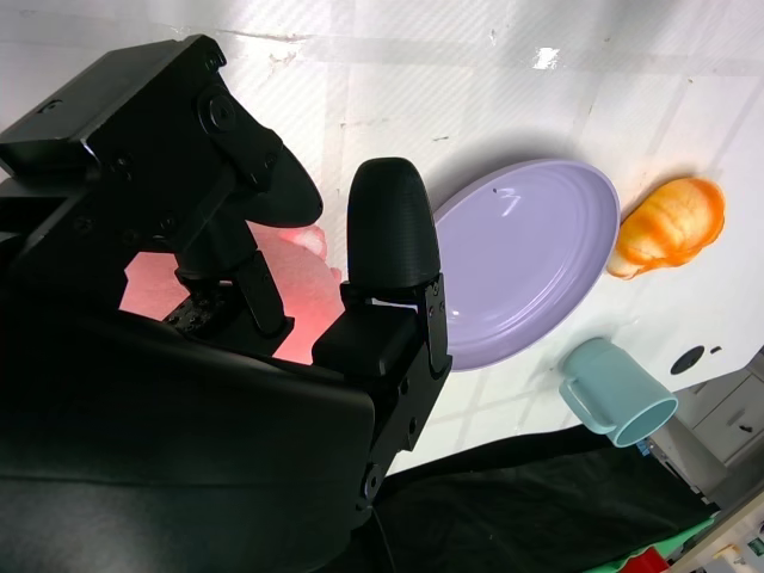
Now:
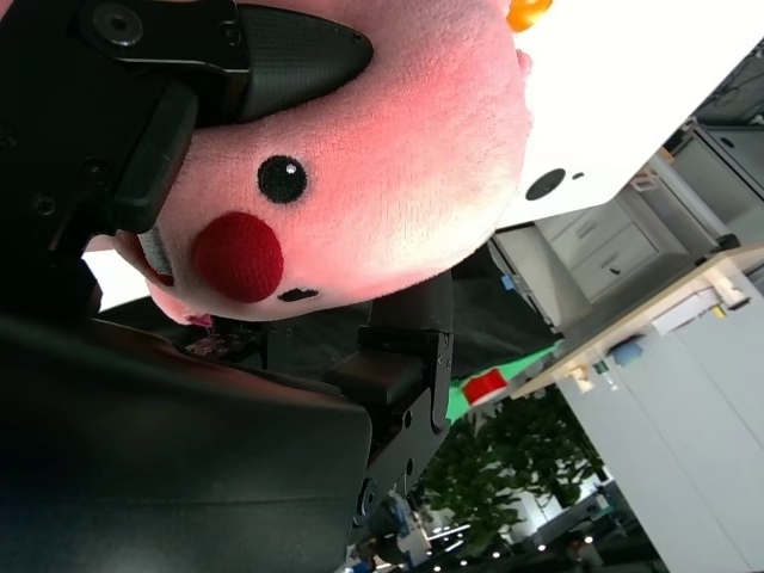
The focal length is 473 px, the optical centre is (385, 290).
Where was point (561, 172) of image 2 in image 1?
[700, 349]
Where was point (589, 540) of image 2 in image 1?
out of view
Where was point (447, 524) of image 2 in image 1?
out of view
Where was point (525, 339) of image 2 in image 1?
[678, 512]
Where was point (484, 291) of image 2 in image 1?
[623, 459]
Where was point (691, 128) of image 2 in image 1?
out of view
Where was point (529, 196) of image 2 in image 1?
[673, 371]
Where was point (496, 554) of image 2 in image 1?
out of view
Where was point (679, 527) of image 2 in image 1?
out of view
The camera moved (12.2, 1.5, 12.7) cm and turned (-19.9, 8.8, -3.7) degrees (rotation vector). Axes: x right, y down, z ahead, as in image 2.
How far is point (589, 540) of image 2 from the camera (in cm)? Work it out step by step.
In image 1: out of view, so can't triangulate
Estimated depth ≈ 431.6 cm
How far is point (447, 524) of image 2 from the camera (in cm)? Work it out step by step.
In image 1: out of view, so can't triangulate
Estimated depth ≈ 418.9 cm
